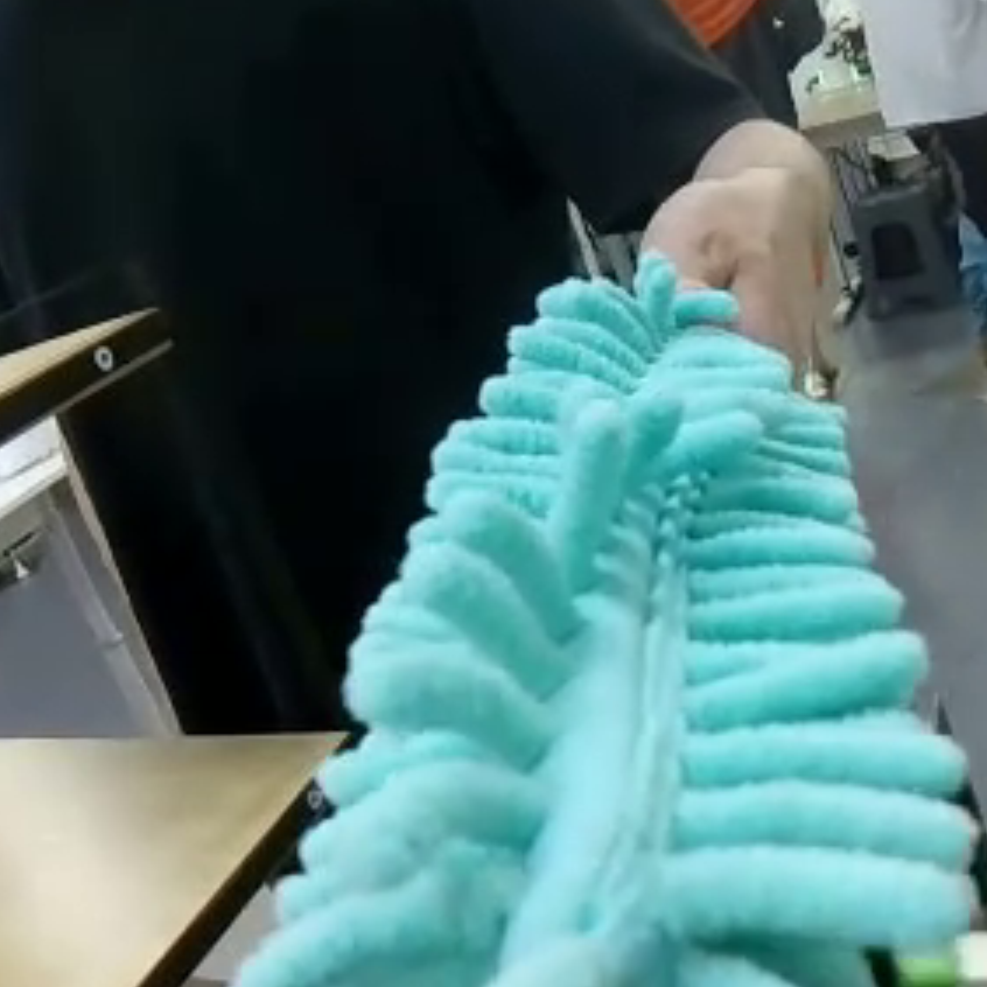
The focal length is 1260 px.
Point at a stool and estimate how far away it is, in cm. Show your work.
Pixel: (901, 229)
Opposite edges: (892, 187), (915, 297)
Apparent size = √((915 − 892)² + (297 − 187)²) = 112 px
Physical size ≈ 34.7 cm
Depth = focal length × physical size ÷ apparent size = 1260 × 34.7 ÷ 112 = 390.4 cm
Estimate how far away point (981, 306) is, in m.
2.967
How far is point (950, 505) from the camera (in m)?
2.662
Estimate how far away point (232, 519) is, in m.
0.664
